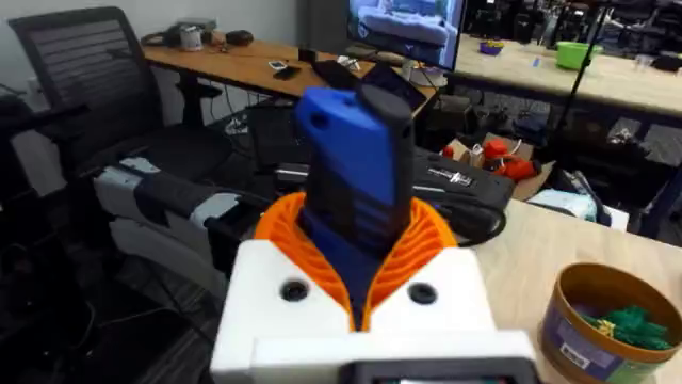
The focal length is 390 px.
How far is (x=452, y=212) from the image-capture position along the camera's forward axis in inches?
28.05

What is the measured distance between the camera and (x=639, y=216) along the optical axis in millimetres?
2230

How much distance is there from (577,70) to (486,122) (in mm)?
708

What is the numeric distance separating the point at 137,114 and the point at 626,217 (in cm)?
183.4

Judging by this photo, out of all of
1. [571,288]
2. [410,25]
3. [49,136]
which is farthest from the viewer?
[410,25]

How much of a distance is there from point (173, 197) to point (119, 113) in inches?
58.06

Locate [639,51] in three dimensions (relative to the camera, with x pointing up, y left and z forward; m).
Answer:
(1.991, -4.349, 5.765)

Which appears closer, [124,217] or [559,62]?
[124,217]

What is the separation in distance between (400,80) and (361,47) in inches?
50.06

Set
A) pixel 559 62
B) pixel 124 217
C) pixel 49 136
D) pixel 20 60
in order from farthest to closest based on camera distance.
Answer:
pixel 559 62, pixel 20 60, pixel 49 136, pixel 124 217

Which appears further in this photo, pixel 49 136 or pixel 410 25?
pixel 410 25

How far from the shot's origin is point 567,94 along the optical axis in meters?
1.916

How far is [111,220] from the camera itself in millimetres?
477

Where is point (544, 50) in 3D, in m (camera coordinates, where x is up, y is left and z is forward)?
(0.881, -1.286, 2.530)

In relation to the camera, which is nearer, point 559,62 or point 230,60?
point 230,60

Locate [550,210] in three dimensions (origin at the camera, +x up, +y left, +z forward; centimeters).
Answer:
(-5.2, -43.4, 82.8)

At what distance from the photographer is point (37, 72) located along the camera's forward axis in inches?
54.04

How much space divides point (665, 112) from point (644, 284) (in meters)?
1.772

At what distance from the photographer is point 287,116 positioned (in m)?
1.094

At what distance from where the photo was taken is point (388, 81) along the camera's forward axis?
40.35 inches

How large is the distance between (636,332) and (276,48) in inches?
74.07

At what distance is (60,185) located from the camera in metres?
1.908

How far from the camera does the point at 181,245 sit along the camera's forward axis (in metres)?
0.436
